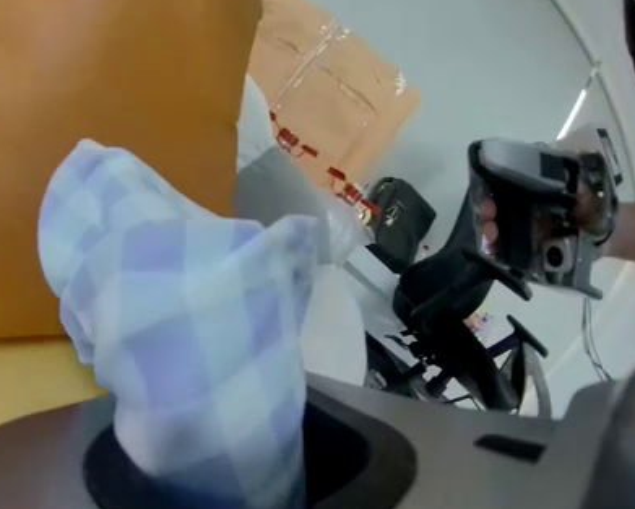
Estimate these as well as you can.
Query: Guess how far point (440, 77) is from the lens. Give it in centimeters.
Result: 105.1 cm
Query: Give me the range from the camera to point (419, 192). Give it in centimeters.
Result: 128.7 cm
Query: Please tell me the depth of point (356, 200) as seen from the camera. Give it in centimeters.
Result: 79.0 cm
Query: What's the spatial distance between point (419, 192) and point (440, 77) (centimeters)?
Result: 58.3 cm
Query: What's the distance between point (116, 30) and point (356, 200) (centimeters)?
Result: 75.0 cm
Query: How much more distant from the viewpoint is point (458, 252) than point (249, 165) (centimeters)?
Result: 37.5 cm
Query: What's the distance to point (116, 30) from the camera position (centimeters)?
Result: 7.7 cm
Query: camera to point (306, 56) distance pls
Give it in centimeters.
Result: 76.2 cm
